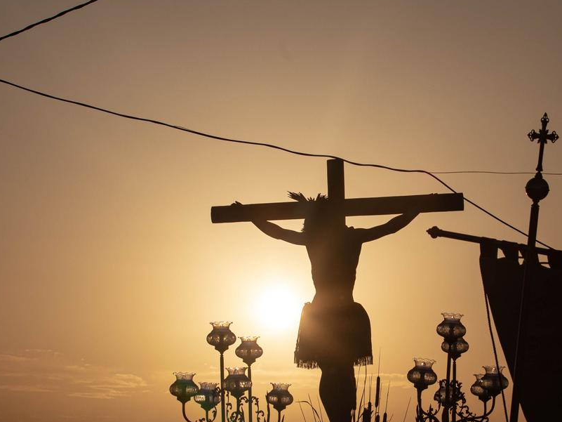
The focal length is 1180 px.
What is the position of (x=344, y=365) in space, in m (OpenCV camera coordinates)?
(0.62, 1.50, 11.40)

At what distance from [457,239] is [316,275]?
195 cm

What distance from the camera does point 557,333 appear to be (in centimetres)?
1264

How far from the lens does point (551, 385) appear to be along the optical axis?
12354mm

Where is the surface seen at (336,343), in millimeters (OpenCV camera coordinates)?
(542, 1288, 11476)

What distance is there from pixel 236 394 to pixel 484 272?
6.00 metres

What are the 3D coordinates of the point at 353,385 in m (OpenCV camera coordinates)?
(0.71, 1.69, 11.41)

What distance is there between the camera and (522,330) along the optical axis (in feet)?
40.9

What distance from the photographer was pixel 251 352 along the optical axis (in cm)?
1867

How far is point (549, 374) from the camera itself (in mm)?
12444

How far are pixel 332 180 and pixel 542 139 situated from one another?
4498 millimetres

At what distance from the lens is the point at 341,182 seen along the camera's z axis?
12.5 meters

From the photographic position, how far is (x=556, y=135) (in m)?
15.9

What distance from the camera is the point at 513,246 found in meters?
12.9

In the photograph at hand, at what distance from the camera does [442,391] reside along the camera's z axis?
16509 mm
